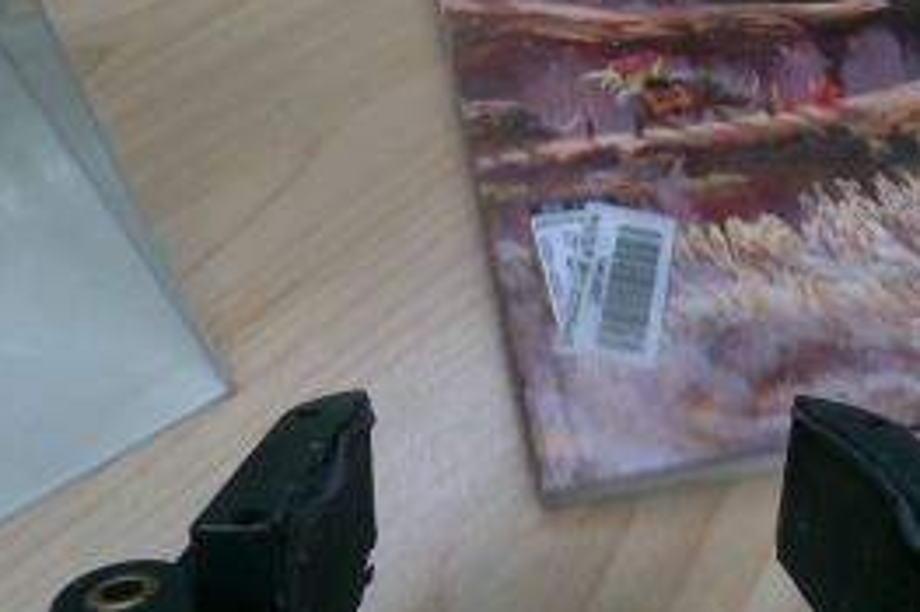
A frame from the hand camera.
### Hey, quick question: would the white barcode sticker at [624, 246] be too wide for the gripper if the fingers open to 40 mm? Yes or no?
No.

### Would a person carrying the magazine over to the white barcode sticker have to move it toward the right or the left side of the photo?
Left.

